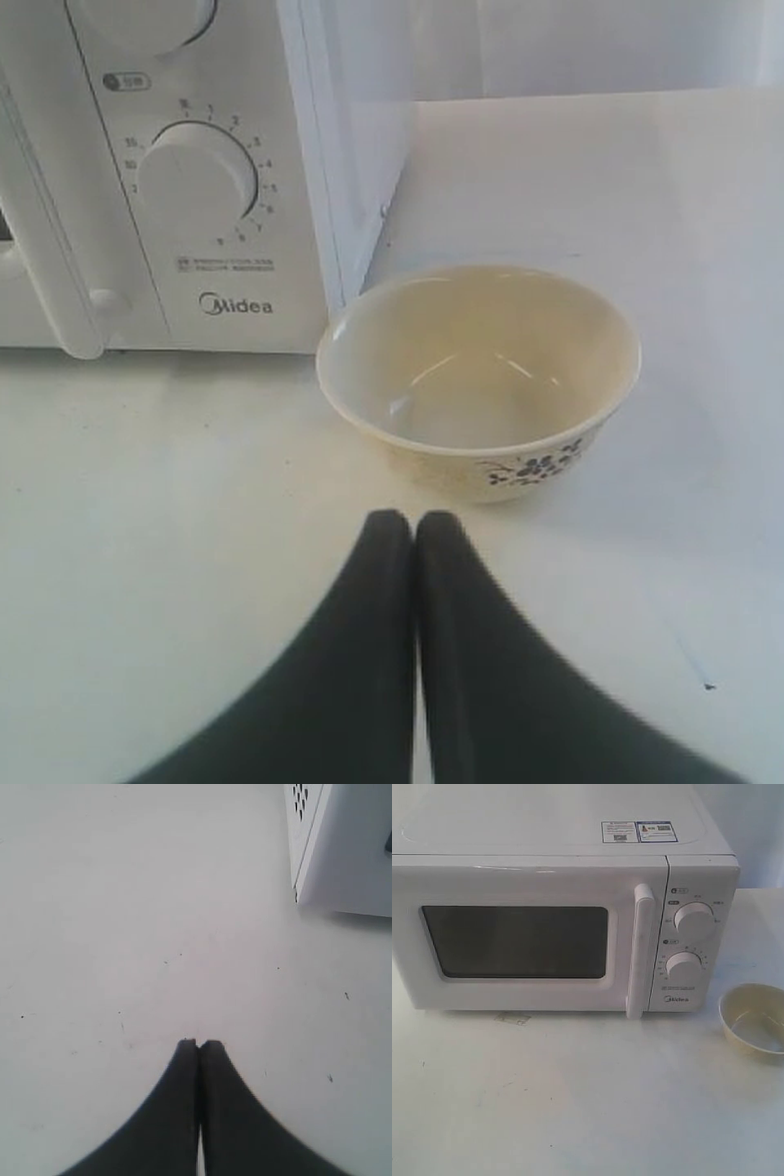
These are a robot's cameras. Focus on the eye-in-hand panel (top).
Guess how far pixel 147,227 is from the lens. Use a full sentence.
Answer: In this image, the depth of pixel 147,227 is roughly 14 in.
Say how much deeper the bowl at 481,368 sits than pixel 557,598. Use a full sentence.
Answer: Taking pixel 557,598 as the reference, the bowl at 481,368 is farther away by 4 in.
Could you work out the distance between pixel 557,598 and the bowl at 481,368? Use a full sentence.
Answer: The bowl at 481,368 lies at a distance from pixel 557,598 of about 5 in.
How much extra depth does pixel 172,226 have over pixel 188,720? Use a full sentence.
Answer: Seen from the camera, pixel 172,226 lies further off than pixel 188,720 by about 3 in.
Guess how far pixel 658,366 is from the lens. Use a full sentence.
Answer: As far as I can tell, pixel 658,366 is 15 in from the camera.
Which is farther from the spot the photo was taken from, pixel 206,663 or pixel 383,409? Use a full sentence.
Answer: Seen from the camera, of pixel 206,663 and pixel 383,409 the further one is pixel 383,409.
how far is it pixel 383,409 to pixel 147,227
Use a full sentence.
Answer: distance from pixel 383,409 to pixel 147,227 is roughly 5 in
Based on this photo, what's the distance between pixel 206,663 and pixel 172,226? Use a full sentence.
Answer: The estimated distance from pixel 172,226 to pixel 206,663 is 7 in.
